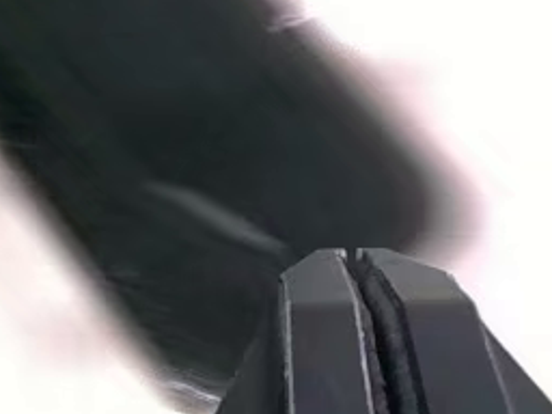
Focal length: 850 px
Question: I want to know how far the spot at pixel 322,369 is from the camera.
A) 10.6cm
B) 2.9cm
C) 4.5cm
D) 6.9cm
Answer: D

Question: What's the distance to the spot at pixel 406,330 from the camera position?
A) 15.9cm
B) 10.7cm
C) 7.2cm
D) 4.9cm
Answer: C

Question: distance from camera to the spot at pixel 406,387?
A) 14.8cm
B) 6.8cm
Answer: B

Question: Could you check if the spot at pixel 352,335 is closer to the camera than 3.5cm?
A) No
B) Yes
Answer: A

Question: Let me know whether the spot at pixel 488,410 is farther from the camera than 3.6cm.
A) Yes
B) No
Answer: A

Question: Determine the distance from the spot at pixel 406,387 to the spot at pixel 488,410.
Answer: 0.7cm.

